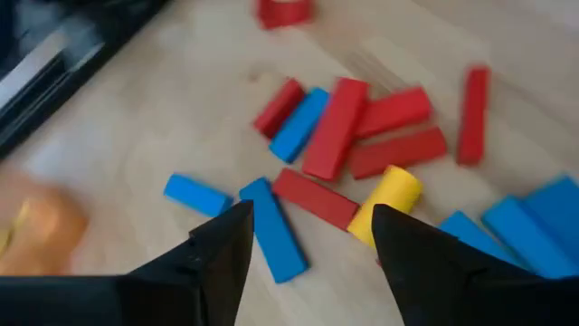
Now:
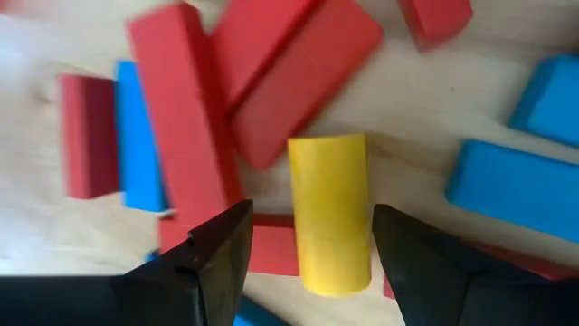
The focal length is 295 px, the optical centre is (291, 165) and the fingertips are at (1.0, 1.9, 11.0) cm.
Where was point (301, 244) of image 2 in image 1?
[362, 213]
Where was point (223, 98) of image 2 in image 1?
[356, 131]
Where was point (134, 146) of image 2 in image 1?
[296, 125]
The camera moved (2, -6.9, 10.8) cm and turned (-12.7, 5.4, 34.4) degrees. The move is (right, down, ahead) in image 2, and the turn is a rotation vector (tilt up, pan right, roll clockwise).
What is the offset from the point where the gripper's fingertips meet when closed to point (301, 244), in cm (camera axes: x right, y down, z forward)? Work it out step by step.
Match in image 1: (362, 213)
Lens distortion: small
Corrected for the turn = (362, 213) rotated by (12.7, -5.4, -34.4) degrees = (330, 111)
Parallax in y = 111 - 244 = -133 px
Pixels from centre = 111 - 165 = -54 px
Depth = (focal length * move down - pixels from centre * move ahead) / parallax = (295 * (-6.9) - (-54) * 10.8) / (-133) = (-2035.5 - (-583.2)) / (-133) = -1452.3 / (-133) = 10.9 cm
Right of the camera = (x - centre x) * depth / focal length = (301 - 291) * 10.9 / 295 = 0.4 cm
Down from the camera = (y - centre y) * depth / focal length = (244 - 165) * 10.9 / 295 = 2.9 cm
Offset = (right, down, depth) - fingertips = (0.4, 2.9, 10.9) - (1.0, 1.9, 11.0) = (-0.6, 1.0, -0.1) cm
Would the fingertips close on that exact spot? yes
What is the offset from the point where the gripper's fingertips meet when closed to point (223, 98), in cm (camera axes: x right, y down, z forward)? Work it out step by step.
Match in image 1: (356, 131)
Lens distortion: small
Corrected for the turn = (356, 131) rotated by (12.7, -5.4, -34.4) degrees = (280, 42)
Parallax in x = 280 - 223 = 57 px
Pixels from centre = 280 - 291 = -11 px
Depth = (focal length * move right - pixels from centre * move ahead) / parallax = (295 * 2 - (-11) * 10.8) / 57 = (590 - (-118.8)) / 57 = 708.8 / 57 = 12.4 cm
Right of the camera = (x - centre x) * depth / focal length = (223 - 291) * 12.4 / 295 = -2.9 cm
Down from the camera = (y - centre y) * depth / focal length = (98 - 165) * 12.4 / 295 = -2.8 cm
Offset = (right, down, depth) - fingertips = (-2.9, -2.8, 12.4) - (1.0, 1.9, 11.0) = (-3.9, -4.7, 1.4) cm
Would the fingertips close on that exact spot? no
